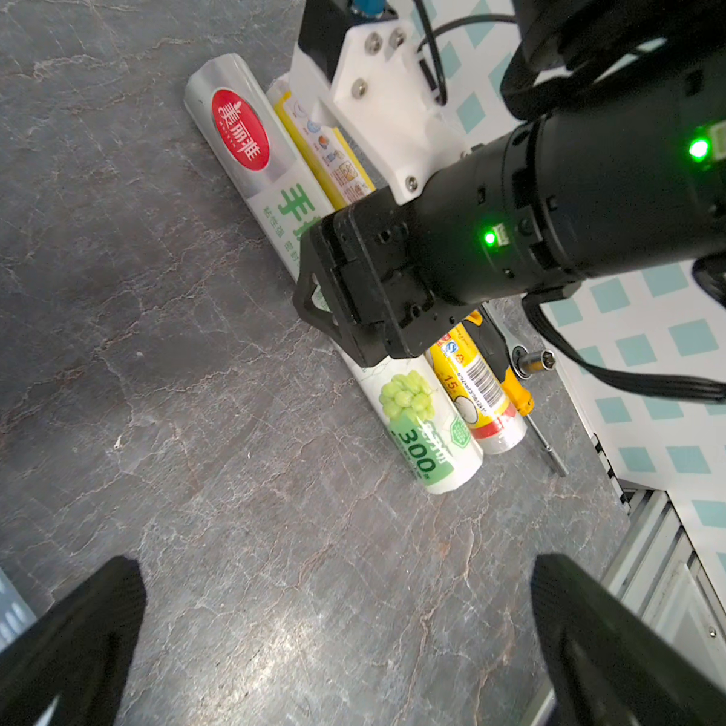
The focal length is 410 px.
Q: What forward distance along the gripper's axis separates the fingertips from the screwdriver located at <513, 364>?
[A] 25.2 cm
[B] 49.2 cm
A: A
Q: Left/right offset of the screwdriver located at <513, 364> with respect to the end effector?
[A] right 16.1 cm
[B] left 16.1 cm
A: A
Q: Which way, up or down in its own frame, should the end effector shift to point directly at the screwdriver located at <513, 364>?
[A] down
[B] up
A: A
